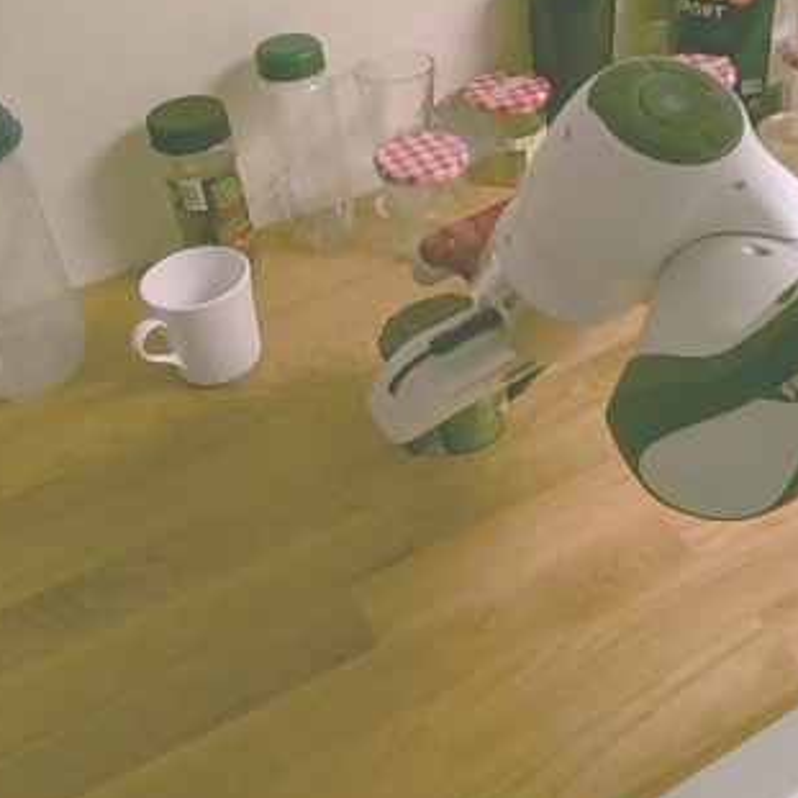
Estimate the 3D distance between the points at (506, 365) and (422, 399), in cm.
7.0
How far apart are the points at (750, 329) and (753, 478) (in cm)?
6.8
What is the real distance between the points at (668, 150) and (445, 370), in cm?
18.4
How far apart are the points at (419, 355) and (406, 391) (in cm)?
3.4
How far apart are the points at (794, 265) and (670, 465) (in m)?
0.111
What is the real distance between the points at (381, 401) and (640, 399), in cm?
19.5
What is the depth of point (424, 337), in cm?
55.4
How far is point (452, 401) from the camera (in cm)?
58.5
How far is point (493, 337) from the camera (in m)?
0.567
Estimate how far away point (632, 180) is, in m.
0.444
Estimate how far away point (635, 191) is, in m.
0.446
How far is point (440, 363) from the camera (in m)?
0.549
